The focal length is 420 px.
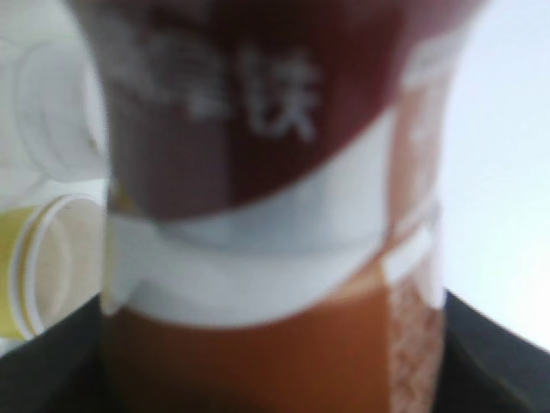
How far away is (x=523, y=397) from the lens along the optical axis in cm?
5.6

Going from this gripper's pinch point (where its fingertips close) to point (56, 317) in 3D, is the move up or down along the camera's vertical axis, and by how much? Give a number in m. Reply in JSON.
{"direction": "down", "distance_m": 0.039}

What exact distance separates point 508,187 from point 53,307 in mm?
375

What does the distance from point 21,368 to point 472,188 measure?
1.307 feet

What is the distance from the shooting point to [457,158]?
15.37 inches

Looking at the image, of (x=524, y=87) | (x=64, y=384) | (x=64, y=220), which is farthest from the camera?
(x=524, y=87)

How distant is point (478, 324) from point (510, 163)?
35.5 centimetres

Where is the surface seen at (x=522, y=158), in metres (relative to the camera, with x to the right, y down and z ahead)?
(0.220, -0.029, 0.382)

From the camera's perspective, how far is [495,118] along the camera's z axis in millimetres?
380

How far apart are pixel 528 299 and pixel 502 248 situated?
0.190 feet

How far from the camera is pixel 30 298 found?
16.9 centimetres

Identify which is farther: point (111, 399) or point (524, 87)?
point (524, 87)

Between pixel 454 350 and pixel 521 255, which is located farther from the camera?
pixel 521 255

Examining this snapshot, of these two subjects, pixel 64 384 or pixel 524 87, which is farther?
pixel 524 87

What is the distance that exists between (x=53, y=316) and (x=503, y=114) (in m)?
0.377

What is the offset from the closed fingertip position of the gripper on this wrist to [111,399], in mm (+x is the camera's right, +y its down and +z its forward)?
(-26, 8, -52)

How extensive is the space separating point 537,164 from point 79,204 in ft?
1.221

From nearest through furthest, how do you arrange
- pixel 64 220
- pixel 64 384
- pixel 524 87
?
pixel 64 384, pixel 64 220, pixel 524 87

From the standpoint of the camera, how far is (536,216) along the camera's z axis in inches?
15.33

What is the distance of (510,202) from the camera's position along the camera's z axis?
39.3cm

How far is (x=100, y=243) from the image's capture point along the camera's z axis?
22.8 cm

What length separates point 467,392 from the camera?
62 millimetres

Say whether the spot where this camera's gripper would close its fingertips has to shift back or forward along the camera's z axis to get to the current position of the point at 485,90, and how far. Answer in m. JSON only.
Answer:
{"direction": "forward", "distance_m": 0.255}

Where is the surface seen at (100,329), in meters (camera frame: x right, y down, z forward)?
(-0.033, 0.025, 0.079)

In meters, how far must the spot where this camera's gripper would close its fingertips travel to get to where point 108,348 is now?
0.056

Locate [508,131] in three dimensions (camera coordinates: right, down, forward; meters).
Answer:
(0.207, -0.053, 0.380)

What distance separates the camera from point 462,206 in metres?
0.400
